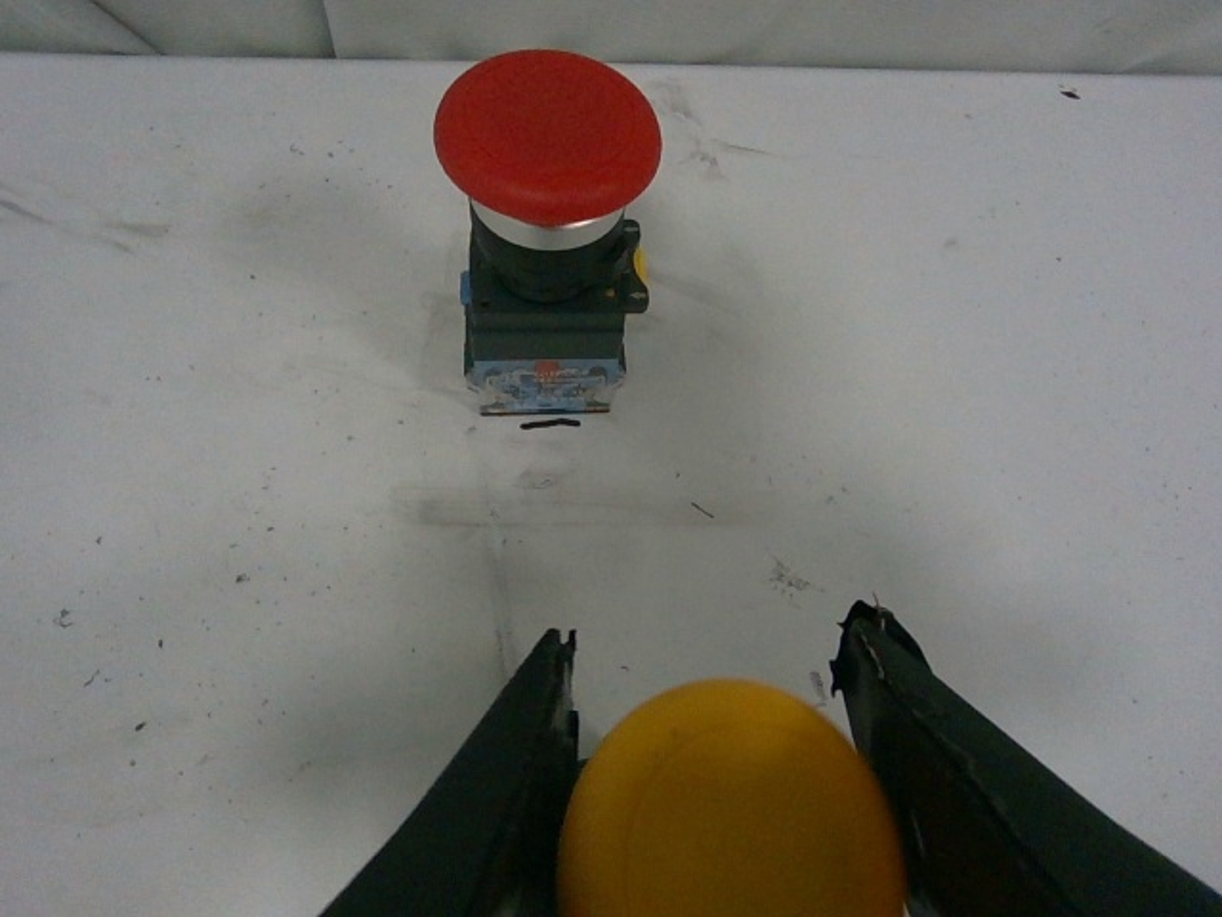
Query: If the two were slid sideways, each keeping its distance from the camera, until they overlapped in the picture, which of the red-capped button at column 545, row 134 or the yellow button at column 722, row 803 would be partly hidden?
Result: the red-capped button
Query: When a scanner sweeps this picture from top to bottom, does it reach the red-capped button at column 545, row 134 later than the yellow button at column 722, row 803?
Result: no
